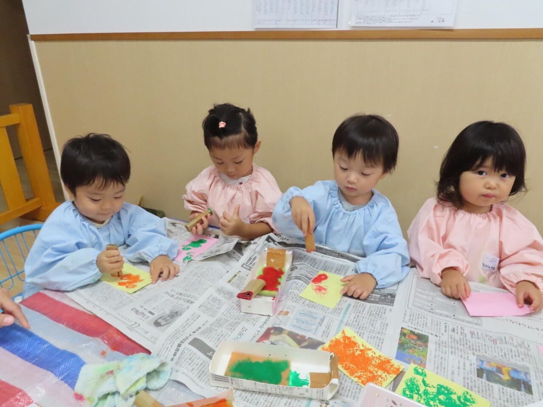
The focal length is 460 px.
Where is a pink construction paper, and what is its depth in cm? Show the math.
Location: (494, 305)
Endpoints: (463, 302), (529, 308)
Size in the image = √((529 − 463)² + (308 − 302)²) = 66 px
Physical size ≈ 11.7 cm
Distance = focal length × physical size ÷ size in the image = 460 × 11.7 ÷ 66 = 81.5 cm
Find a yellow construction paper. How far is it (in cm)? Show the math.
Location: (362, 360)
Endpoints: (329, 340), (393, 378)
Size in the image = √((393 − 329)² + (378 − 340)²) = 74 px
Physical size ≈ 11.2 cm
Distance = focal length × physical size ÷ size in the image = 460 × 11.2 ÷ 74 = 69.6 cm
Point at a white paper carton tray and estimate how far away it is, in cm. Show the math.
Location: (296, 359)
Endpoints: (211, 361), (337, 375)
Size in the image = √((337 − 211)² + (375 − 361)²) = 127 px
Physical size ≈ 19.0 cm
Distance = focal length × physical size ÷ size in the image = 460 × 19.0 ÷ 127 = 68.8 cm
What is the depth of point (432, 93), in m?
1.110
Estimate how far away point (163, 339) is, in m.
0.736
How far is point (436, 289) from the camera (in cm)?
87.3
